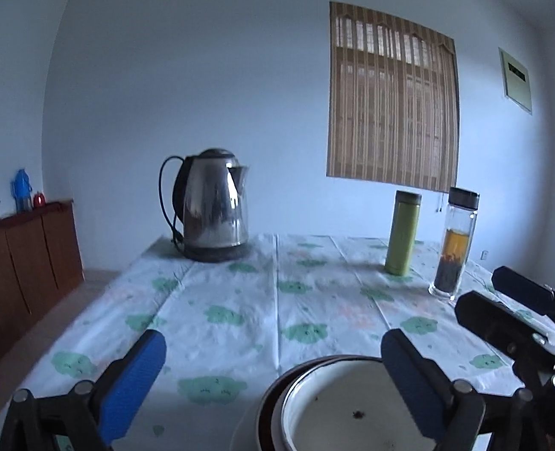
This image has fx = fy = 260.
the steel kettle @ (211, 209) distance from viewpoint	56 cm
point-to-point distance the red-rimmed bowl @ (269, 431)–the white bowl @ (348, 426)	8 cm
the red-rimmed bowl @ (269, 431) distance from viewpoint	11 cm
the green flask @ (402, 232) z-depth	53 cm
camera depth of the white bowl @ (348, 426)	15 cm
